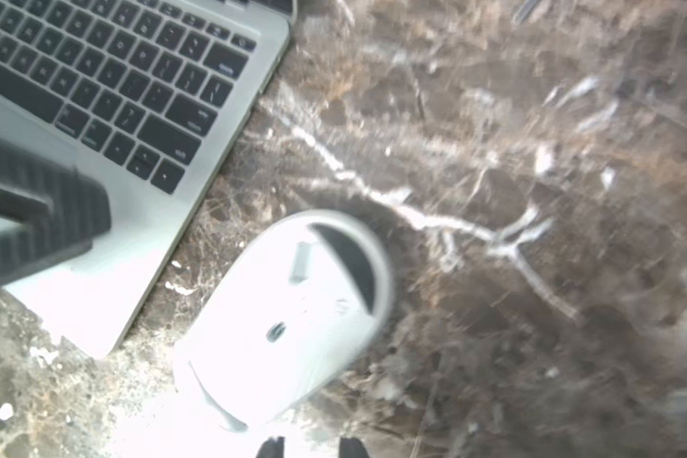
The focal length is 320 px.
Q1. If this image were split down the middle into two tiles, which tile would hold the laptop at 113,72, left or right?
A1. Left.

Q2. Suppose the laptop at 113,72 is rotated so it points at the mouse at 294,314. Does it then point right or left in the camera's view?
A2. Right.

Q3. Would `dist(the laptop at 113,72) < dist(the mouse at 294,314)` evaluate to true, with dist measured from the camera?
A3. No.

